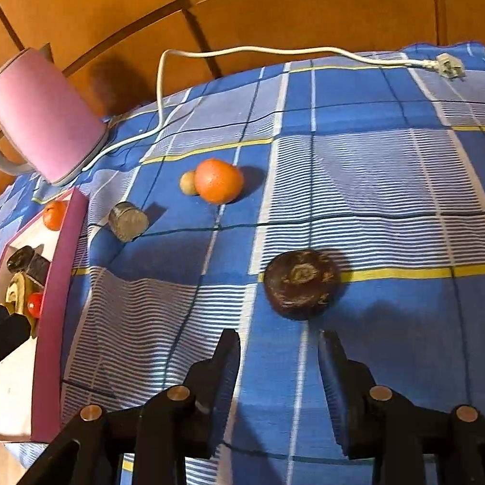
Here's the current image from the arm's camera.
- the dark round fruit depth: 16.1 cm
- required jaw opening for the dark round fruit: 4.6 cm
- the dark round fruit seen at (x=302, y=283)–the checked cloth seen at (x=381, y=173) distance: 12.1 cm
